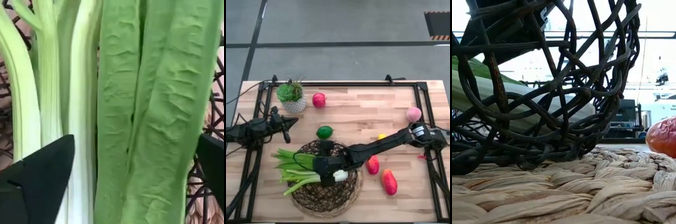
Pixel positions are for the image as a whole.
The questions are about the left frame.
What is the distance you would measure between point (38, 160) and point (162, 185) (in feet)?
0.23

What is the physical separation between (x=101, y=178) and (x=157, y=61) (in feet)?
0.25

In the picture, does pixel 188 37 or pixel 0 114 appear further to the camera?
pixel 0 114

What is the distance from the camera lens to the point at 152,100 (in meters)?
0.10

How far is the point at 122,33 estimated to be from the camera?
0.364 feet

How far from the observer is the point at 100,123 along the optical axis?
0.12 meters

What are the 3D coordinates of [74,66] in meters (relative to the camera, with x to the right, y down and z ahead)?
(-0.023, -0.028, 0.127)

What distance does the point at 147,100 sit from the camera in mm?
107

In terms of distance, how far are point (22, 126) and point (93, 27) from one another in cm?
7.4

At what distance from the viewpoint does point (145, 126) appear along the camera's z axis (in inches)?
4.20

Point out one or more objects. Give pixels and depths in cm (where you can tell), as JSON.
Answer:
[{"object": "white-green leek", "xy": [41, 93], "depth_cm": 12.6}, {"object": "leek stalks", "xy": [79, 155]}]

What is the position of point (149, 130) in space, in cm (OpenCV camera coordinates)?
(2.0, 1.0, 10.6)

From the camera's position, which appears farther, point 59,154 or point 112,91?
point 112,91

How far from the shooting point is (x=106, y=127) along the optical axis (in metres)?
0.12

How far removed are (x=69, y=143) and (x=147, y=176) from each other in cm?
4.7

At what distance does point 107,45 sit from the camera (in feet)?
0.38

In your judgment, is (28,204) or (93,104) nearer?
(28,204)

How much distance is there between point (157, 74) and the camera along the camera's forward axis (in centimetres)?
10.3
